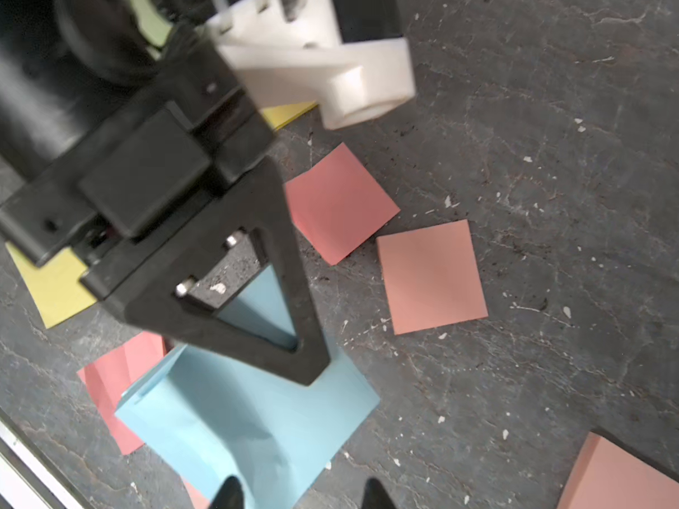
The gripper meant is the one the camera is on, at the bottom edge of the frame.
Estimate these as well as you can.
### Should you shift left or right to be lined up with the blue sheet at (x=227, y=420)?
left

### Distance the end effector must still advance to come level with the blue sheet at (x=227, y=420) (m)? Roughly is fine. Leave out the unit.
0.04

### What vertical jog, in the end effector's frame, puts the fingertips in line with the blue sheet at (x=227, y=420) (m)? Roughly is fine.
0.02 down

